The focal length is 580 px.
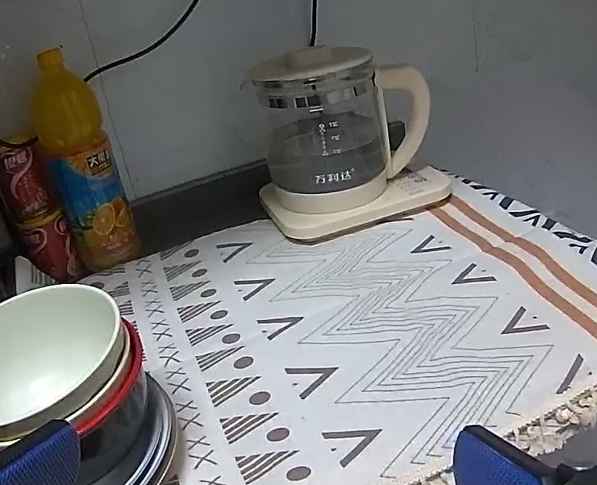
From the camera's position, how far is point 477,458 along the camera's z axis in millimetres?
119

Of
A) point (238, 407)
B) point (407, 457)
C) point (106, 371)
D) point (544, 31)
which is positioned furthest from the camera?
point (544, 31)

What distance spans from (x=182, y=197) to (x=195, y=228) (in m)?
0.052

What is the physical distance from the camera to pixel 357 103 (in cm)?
64.5

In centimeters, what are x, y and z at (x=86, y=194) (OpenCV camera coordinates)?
(-24.7, -5.9, 65.0)

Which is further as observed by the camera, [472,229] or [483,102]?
[483,102]

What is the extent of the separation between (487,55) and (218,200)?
0.512 metres

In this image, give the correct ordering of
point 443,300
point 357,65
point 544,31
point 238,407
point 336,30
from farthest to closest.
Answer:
1. point 544,31
2. point 336,30
3. point 357,65
4. point 443,300
5. point 238,407

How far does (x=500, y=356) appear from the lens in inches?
18.36

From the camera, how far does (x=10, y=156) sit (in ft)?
2.037

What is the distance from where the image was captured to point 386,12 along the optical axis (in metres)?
0.807

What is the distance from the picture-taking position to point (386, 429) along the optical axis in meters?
0.420

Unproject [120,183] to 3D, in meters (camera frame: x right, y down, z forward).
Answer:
(-0.215, -0.074, 0.684)

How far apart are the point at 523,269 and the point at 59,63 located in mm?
550

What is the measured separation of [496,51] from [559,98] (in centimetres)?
19.7

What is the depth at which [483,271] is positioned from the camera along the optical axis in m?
0.572

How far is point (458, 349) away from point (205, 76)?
48.2 centimetres

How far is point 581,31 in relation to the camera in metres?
0.968

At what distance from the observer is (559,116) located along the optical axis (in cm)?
102.2

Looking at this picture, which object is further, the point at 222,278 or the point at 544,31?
the point at 544,31

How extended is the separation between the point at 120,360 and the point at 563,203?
1.026 m

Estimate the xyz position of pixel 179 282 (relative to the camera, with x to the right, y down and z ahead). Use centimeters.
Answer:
(-13.4, 4.4, 64.7)

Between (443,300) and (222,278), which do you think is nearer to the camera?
(443,300)
